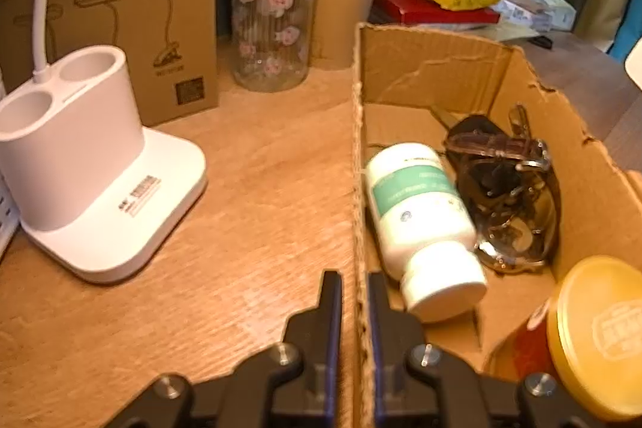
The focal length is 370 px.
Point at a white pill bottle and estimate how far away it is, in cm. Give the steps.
Location: (424, 228)
Opposite edges: (378, 242), (470, 220)
Size in pixels = √((470 - 378)² + (242 - 220)²) = 95 px
Physical size ≈ 4.0 cm
Distance = focal length × physical size / size in pixels = 370 × 4.0 / 95 = 15.6 cm
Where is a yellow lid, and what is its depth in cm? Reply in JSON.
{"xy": [611, 333], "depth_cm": 8.4}
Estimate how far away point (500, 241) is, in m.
0.18
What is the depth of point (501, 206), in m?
0.18
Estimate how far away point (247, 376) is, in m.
0.07
